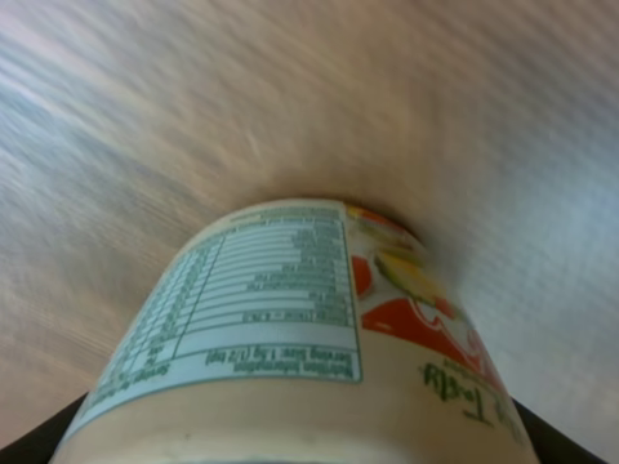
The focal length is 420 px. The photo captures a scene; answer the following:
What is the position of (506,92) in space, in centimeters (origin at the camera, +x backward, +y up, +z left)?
(-7.4, 2.5, -3.5)

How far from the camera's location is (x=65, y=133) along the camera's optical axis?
0.286 feet

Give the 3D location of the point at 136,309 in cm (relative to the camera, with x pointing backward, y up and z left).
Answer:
(-11.4, -2.1, 4.8)

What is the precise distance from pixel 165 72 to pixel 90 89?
0.65 inches

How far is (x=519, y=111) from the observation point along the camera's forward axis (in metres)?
0.08

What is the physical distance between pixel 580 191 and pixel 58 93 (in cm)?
10.6

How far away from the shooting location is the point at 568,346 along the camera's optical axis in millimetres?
104

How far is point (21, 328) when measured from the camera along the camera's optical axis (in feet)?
0.40

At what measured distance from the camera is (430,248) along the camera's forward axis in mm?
93

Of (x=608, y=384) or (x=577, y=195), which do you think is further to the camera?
(x=608, y=384)

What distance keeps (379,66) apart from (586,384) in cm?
9.9

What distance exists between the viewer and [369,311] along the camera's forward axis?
0.203ft

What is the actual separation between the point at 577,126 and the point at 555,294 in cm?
4.0

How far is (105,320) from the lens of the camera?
0.384ft

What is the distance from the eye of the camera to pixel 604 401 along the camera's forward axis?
0.11 metres

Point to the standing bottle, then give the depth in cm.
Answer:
(289, 337), 5.6 cm

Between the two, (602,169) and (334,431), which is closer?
(334,431)

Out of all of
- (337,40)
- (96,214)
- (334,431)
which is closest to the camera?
(334,431)
